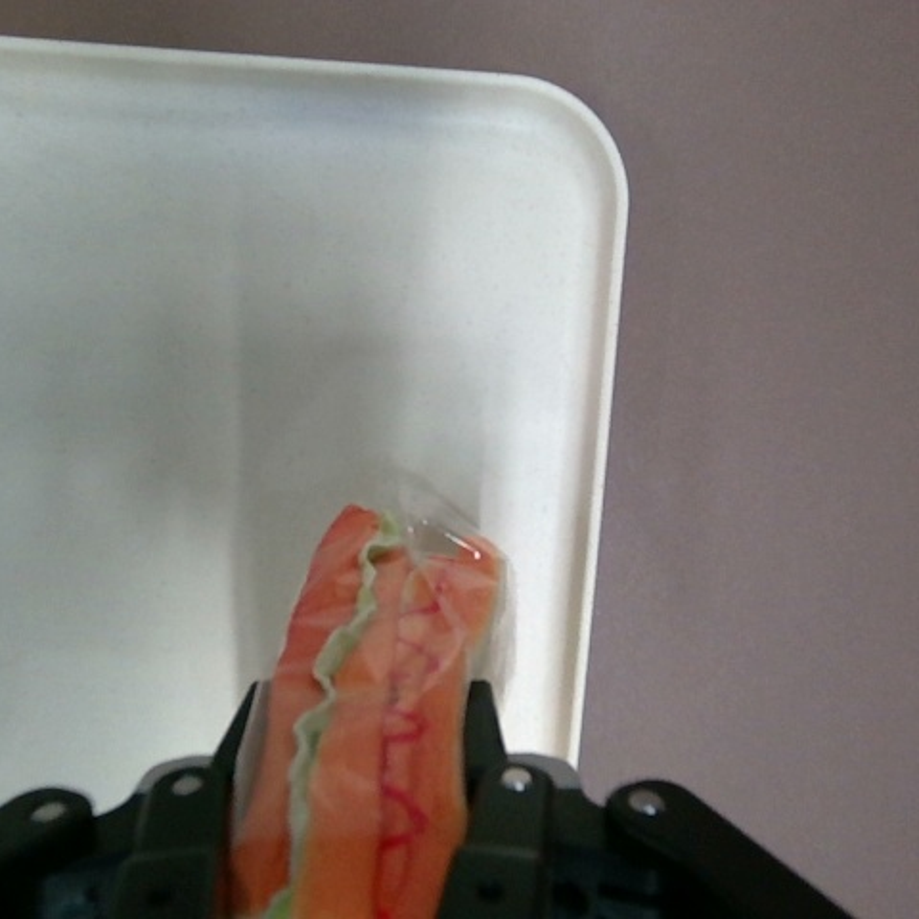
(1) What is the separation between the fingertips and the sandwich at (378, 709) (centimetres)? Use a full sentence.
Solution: The sandwich at (378, 709) is located 1.9 cm from the end effector's fingertips.
